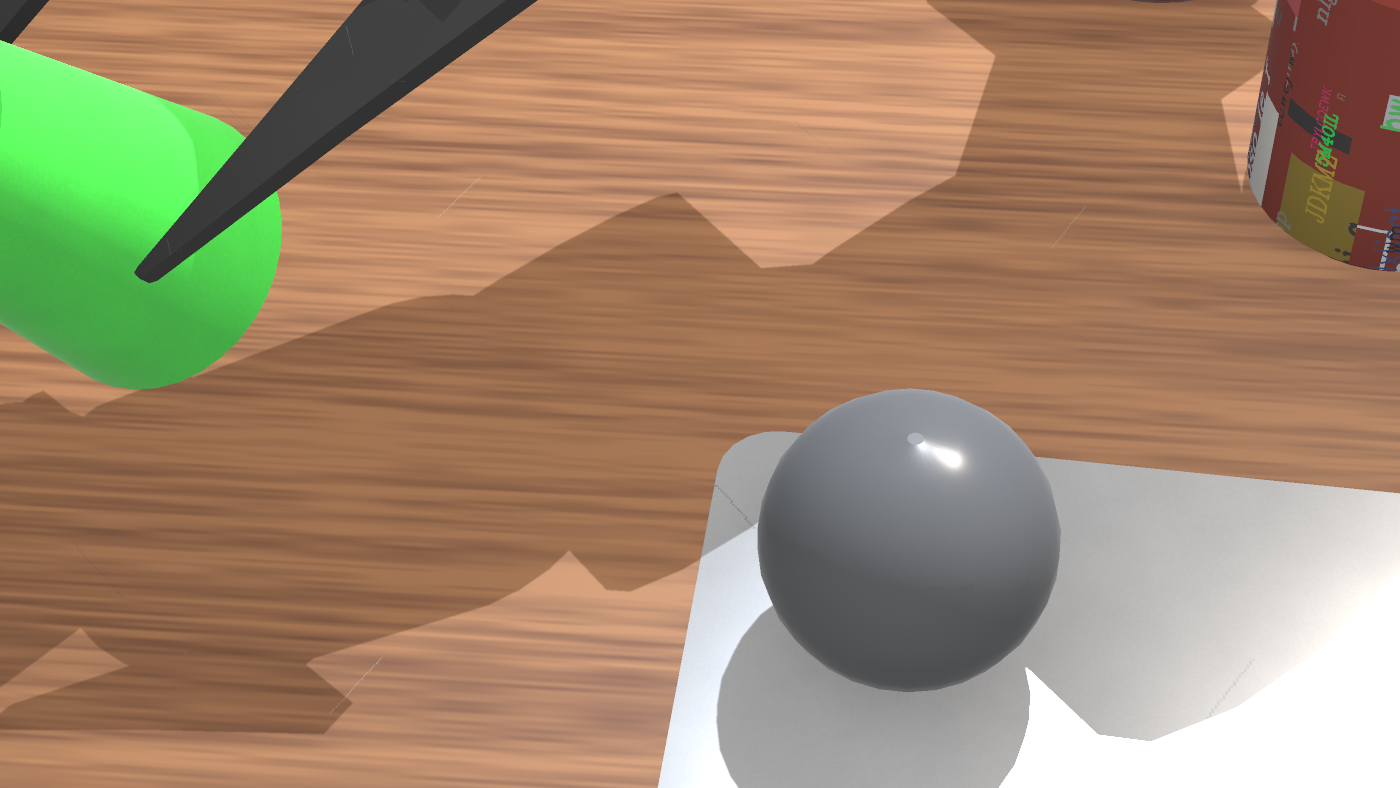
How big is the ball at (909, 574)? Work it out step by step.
True span ≈ 6.5 cm
Edges: (909, 389), (909, 691)
Span in pixels = 691 − 389 = 302 px
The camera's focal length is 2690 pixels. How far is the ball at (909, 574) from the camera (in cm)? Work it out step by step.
Depth = focal length × true span / span in pixels = 2690 × 6.5 / 302 = 57.9 cm
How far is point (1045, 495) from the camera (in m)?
0.580
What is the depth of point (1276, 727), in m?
0.599
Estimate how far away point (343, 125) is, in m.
0.562
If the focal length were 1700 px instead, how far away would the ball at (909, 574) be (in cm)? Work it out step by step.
Depth = focal length × true span / span in pixels = 1700 × 6.5 / 302 = 36.6 cm
